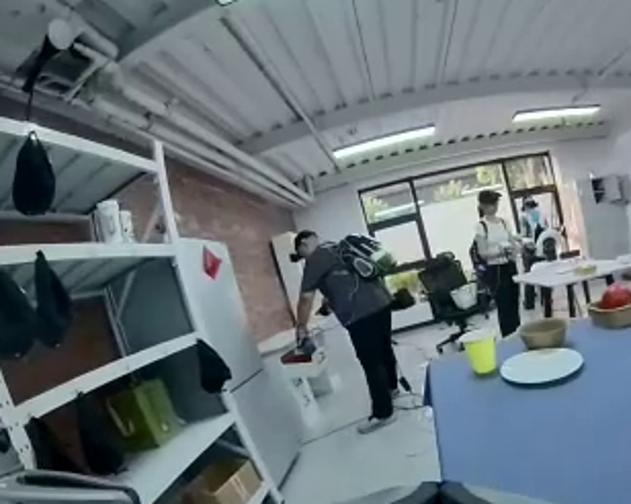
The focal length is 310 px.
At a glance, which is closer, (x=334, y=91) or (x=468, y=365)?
(x=468, y=365)

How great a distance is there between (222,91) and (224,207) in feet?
3.833

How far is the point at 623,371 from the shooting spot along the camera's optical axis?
28.8 cm

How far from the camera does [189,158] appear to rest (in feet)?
9.682

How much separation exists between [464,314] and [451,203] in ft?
7.474

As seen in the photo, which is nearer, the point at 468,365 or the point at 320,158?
the point at 468,365

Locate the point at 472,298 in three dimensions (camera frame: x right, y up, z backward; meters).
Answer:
(1.650, -0.453, -3.011)

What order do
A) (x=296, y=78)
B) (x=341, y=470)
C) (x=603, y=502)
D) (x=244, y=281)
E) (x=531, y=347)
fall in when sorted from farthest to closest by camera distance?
(x=244, y=281), (x=296, y=78), (x=341, y=470), (x=531, y=347), (x=603, y=502)

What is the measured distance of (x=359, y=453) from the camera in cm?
170.5

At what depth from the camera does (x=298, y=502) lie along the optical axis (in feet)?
4.682

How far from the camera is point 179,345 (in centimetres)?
141.0

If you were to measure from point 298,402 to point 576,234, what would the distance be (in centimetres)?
482.7

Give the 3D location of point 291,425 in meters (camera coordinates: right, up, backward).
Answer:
(-0.248, -1.265, -2.182)

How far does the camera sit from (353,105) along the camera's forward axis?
133.50 inches

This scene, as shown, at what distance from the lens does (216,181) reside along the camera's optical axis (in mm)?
3555

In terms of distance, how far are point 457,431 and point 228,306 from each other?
1.759 m

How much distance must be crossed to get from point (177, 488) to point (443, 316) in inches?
111.31

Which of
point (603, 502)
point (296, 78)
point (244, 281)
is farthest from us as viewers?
point (244, 281)

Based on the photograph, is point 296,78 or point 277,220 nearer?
point 296,78

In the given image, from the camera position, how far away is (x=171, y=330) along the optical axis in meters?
1.666

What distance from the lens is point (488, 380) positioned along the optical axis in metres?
0.466

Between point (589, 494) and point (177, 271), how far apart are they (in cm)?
170.5

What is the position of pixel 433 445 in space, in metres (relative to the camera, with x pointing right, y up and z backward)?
(0.612, -1.106, -1.456)
